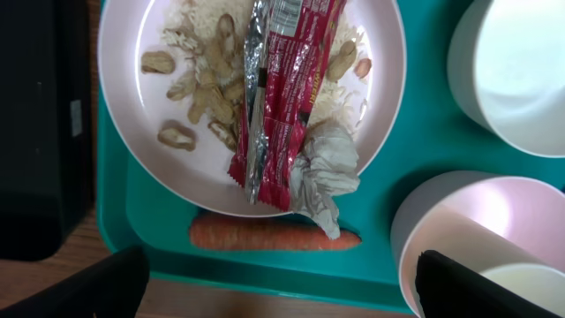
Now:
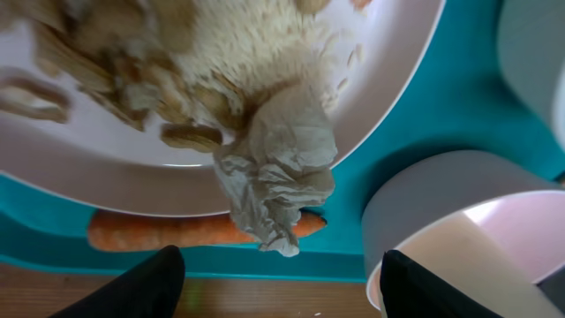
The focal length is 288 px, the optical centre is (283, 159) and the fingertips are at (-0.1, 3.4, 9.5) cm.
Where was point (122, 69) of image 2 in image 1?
[237, 111]
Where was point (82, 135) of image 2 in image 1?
[198, 160]
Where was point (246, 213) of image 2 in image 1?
[302, 198]
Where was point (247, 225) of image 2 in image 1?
[303, 206]
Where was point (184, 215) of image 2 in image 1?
[256, 215]
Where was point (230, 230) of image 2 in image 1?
[287, 234]
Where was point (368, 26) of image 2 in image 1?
[369, 89]
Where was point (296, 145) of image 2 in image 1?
[331, 148]
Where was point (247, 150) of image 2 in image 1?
[302, 155]
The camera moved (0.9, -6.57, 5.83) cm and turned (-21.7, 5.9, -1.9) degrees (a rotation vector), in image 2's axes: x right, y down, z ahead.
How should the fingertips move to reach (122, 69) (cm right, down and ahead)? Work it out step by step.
Same point in image 1: (237, 111)
Lens distortion: small
Without the rotation = (237, 111) rotated by (21.7, -5.9, 1.9) degrees = (200, -21)
Parallax in y = -21 - 69 = -90 px
Pixels from centre = -21 - 159 = -180 px
Depth = (focal length * move down - pixels from centre * move ahead) / parallax = (288 * (-6.57) - (-180) * 5.83) / (-90) = (-1892.16 - (-1049.4)) / (-90) = -842.76 / (-90) = 9.4 cm
Right of the camera = (x - centre x) * depth / focal length = (122 - 283) * 9.4 / 288 = -5.3 cm
Down from the camera = (y - centre y) * depth / focal length = (69 - 159) * 9.4 / 288 = -2.9 cm
From the fingertips = (right, down, depth) - fingertips = (-5.3, -2.9, 9.4) - (-0.1, 3.4, 9.5) = (-5.2, -6.3, -0.1) cm
Between the fingers? no
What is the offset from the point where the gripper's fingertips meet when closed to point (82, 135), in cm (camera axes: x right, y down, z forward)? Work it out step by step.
Same point in image 1: (198, 160)
Lens distortion: small
Without the rotation = (198, 160) rotated by (21.7, -5.9, 1.9) degrees = (158, 39)
Parallax in y = 39 - 135 = -96 px
Pixels from centre = 39 - 159 = -120 px
Depth = (focal length * move down - pixels from centre * move ahead) / parallax = (288 * (-6.57) - (-120) * 5.83) / (-96) = (-1892.16 - (-699.6)) / (-96) = -1192.56 / (-96) = 12.4 cm
Right of the camera ~ -8.8 cm
Down from the camera ~ -1.1 cm
From the fingertips = (right, down, depth) - fingertips = (-8.8, -1.1, 12.4) - (-0.1, 3.4, 9.5) = (-8.7, -4.5, 2.9) cm
Between the fingers? no
